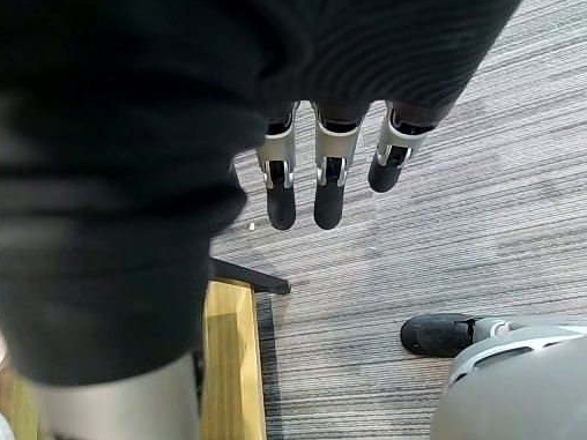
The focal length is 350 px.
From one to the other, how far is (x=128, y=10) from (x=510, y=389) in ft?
0.478

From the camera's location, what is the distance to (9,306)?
0.155ft

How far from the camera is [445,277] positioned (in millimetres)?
529

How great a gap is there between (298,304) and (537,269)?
37.8 cm

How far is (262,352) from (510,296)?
418 mm

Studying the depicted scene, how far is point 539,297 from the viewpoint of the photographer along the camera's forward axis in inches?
18.54

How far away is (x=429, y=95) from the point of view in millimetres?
84

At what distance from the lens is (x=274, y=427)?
1.911 feet

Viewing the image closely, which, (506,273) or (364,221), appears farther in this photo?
(364,221)

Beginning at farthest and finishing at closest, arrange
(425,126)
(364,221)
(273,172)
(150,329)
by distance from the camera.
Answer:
(364,221)
(273,172)
(425,126)
(150,329)

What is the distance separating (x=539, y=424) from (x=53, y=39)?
140mm

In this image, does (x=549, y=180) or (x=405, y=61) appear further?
(x=549, y=180)

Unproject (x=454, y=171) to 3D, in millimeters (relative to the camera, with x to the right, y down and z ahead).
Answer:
(263, -79, 562)

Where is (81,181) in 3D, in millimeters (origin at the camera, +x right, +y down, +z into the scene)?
(-25, -4, 43)

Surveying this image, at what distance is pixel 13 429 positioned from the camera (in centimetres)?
21.3

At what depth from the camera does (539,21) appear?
22.16 inches

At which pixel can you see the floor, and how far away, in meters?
(527, 158), 0.521 meters

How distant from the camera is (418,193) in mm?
578
